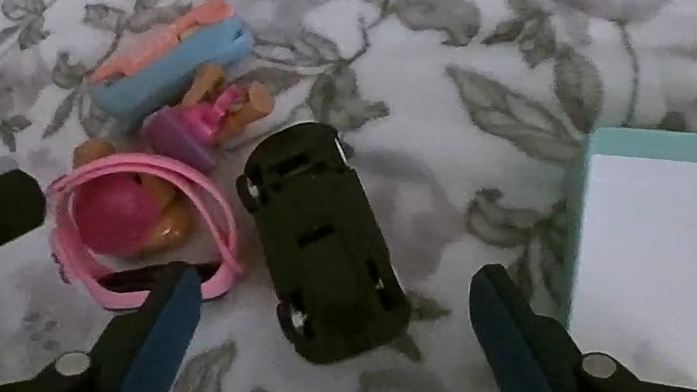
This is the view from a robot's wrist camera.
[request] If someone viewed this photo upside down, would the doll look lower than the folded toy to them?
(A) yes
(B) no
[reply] (B) no
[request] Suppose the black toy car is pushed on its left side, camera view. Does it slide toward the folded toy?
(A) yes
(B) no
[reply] (B) no
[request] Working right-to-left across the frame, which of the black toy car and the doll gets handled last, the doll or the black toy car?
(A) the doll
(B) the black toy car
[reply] (A) the doll
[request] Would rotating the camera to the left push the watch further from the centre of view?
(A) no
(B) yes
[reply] (A) no
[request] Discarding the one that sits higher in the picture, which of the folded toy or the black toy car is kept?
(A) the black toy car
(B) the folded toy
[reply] (A) the black toy car
